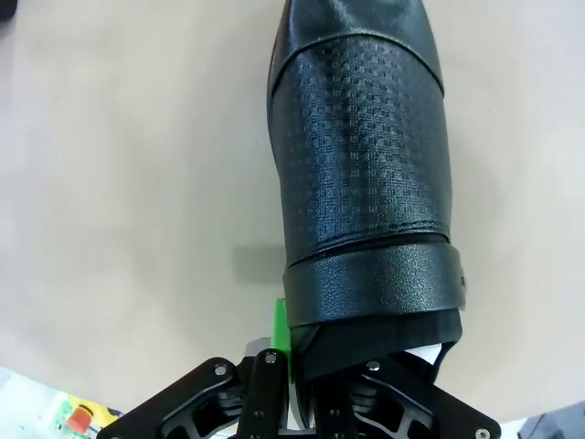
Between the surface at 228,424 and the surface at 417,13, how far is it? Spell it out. Seven inches.
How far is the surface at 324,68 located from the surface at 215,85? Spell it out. Three inches.
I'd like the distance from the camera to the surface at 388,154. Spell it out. Four inches.
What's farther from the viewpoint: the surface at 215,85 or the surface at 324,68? The surface at 215,85.
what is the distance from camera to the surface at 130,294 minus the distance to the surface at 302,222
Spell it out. Four inches.
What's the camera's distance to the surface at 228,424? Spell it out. Four inches.
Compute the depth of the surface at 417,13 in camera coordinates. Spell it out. Four inches.
